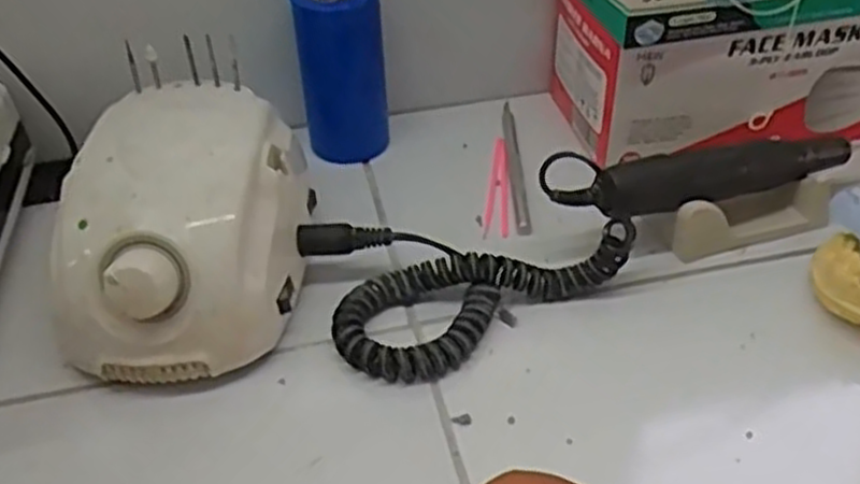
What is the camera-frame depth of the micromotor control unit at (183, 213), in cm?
39.7
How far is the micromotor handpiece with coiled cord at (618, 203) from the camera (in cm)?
42.5
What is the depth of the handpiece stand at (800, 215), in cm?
44.1
